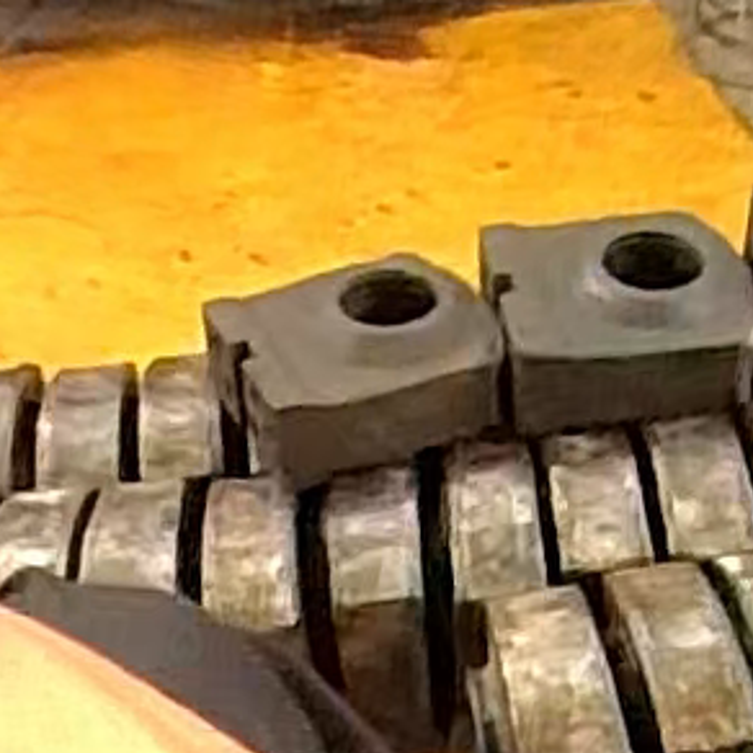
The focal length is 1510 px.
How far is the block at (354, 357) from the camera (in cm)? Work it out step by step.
Edges: (222, 403), (500, 328)
Physical size ~ 20.7 cm
Size in pixels = sqrt((500 - 222)**2 + (403 - 328)**2) = 288 px
Depth = focal length * physical size / size in pixels = 1510 * 20.7 / 288 = 108.5 cm
